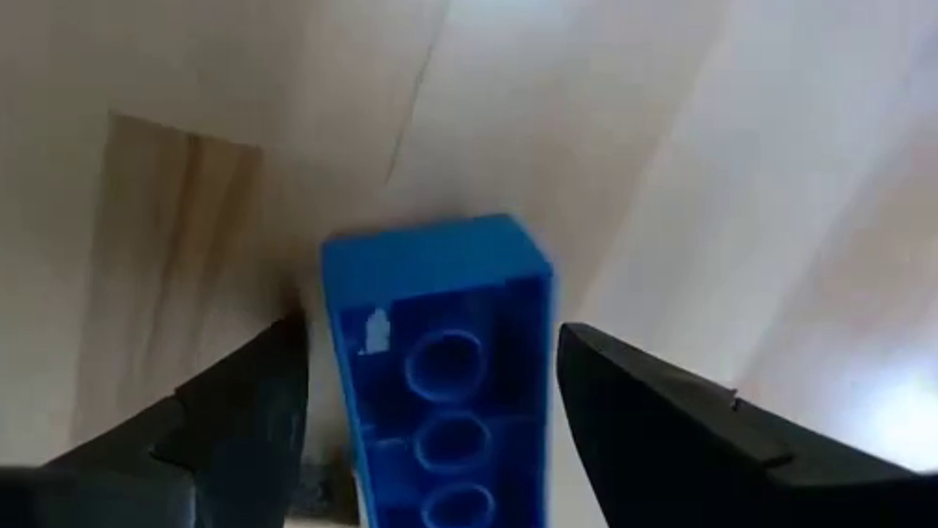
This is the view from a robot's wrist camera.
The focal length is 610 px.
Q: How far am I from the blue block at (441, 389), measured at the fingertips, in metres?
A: About 0.019 m straight-line.
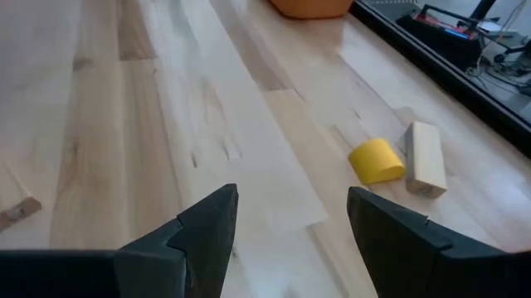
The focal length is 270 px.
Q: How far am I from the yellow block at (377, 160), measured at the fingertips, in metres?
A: About 0.129 m straight-line.
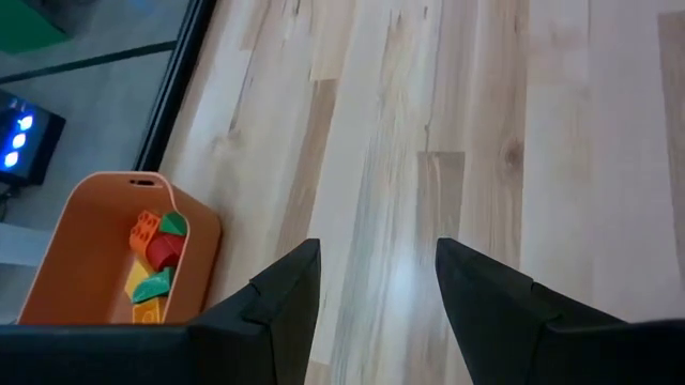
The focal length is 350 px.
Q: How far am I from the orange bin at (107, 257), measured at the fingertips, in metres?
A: About 0.371 m straight-line.
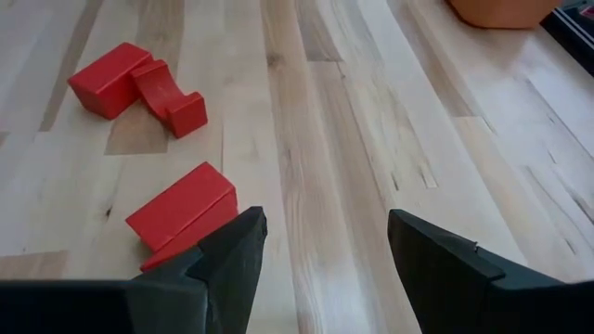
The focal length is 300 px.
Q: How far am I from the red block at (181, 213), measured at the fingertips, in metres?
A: About 0.109 m straight-line.
